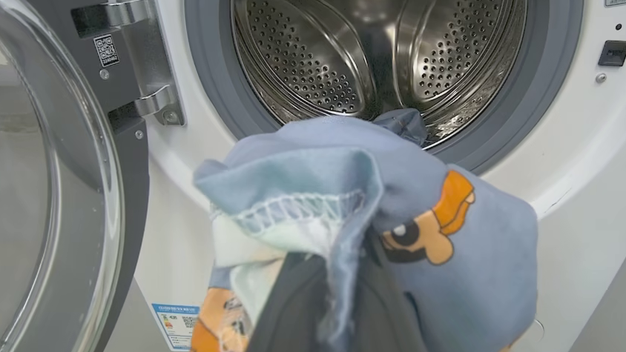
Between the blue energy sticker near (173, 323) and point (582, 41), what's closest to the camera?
That's point (582, 41).
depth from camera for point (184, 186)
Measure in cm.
Its depth is about 38.5 cm.
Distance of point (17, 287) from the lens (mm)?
Estimated at 244 mm.
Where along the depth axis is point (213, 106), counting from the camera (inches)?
Maybe 13.8 in.
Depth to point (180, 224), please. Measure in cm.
41.2 cm from the camera.
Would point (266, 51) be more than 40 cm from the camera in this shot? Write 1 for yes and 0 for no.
1
